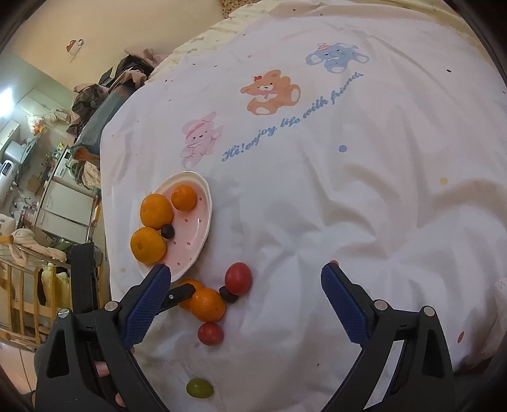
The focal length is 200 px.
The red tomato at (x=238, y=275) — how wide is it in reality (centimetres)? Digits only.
3.1
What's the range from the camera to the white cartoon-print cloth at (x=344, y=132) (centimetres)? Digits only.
20.6
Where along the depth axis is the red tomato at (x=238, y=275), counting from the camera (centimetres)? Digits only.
20.5
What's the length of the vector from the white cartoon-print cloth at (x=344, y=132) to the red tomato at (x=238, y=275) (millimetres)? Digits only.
212
